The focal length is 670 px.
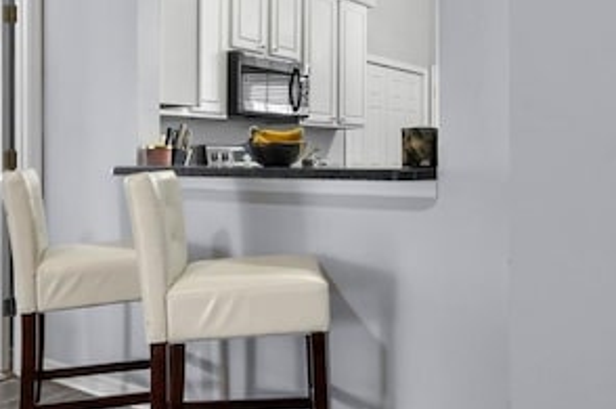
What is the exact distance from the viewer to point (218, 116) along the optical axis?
150 inches

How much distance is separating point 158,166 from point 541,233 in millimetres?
1591

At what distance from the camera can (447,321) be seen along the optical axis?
1999mm

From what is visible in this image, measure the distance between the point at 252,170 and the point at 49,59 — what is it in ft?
4.97

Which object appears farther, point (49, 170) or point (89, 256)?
point (49, 170)

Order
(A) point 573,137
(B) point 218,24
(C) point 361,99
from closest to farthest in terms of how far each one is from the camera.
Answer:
(A) point 573,137, (B) point 218,24, (C) point 361,99

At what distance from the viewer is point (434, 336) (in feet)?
6.66

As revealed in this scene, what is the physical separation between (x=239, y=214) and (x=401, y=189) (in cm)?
74

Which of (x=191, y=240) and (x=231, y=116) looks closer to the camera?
(x=191, y=240)

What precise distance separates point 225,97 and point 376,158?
2.21 meters

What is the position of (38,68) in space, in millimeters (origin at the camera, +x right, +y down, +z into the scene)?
(-1284, -663, 3296)

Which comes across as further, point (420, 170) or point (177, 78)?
point (177, 78)

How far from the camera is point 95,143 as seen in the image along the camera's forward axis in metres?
3.10

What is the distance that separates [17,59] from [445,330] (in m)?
2.48

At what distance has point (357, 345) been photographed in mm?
2222

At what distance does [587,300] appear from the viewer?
1.90m

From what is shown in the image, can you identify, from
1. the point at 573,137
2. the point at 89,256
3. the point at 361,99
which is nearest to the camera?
the point at 573,137

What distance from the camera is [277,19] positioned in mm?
4228

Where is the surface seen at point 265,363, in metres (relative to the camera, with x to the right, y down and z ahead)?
(-0.15, 0.57, 2.47)

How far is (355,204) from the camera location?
219 cm

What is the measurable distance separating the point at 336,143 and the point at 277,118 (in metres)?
1.09

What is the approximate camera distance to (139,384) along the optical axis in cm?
297

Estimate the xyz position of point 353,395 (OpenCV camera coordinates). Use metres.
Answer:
(0.16, 0.62, 2.24)
